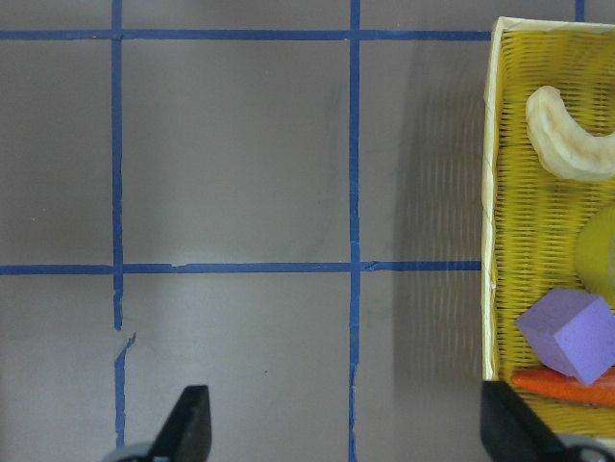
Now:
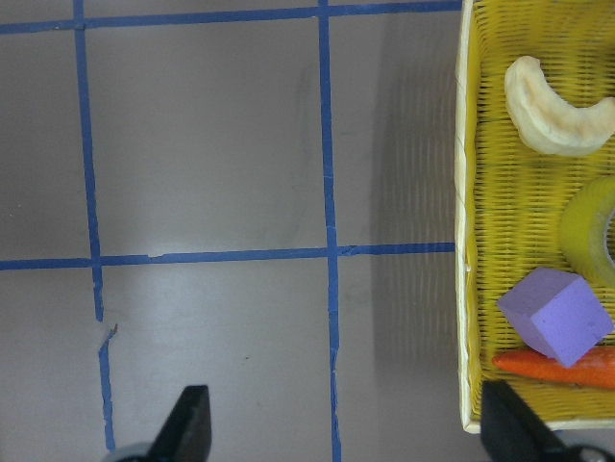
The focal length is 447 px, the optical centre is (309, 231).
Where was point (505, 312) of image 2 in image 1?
[524, 331]
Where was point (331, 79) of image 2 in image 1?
[359, 99]
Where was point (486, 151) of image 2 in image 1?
[507, 174]
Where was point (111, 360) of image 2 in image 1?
[128, 370]
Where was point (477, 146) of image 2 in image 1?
[498, 169]
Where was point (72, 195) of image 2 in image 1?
[98, 202]
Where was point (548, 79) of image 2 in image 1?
[567, 108]
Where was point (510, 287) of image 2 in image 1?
[528, 306]
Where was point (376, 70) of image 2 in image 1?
[403, 93]
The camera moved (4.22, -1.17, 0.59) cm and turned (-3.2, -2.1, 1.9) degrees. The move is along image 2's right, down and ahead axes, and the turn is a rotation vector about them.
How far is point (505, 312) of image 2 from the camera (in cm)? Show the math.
In image 1: (524, 331)
Lens distortion: small
With the camera's turn undone = (524, 331) rotated by (3.2, 2.1, -1.9) degrees = (545, 299)
Shift in x = 545 - 505 = 40 px
Pixels from centre = 545 - 309 = 236 px
Depth = (focal length × move right - pixels from centre × move ahead) / shift = (447 × 4.22 - 236 × 0.59) / 40 = (1886.34 - 139.24) / 40 = 1747.1 / 40 = 43.7 cm
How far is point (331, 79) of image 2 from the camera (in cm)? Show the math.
In image 1: (359, 99)
Lens distortion: small
With the camera's turn undone = (359, 99) rotated by (3.2, 2.1, -1.9) degrees = (372, 69)
Shift in x = 372 - 331 = 41 px
Pixels from centre = 372 - 309 = 63 px
Depth = (focal length × move right - pixels from centre × move ahead) / shift = (447 × 4.22 - 63 × 0.59) / 41 = (1886.34 - 37.17) / 41 = 1849.17 / 41 = 45.1 cm
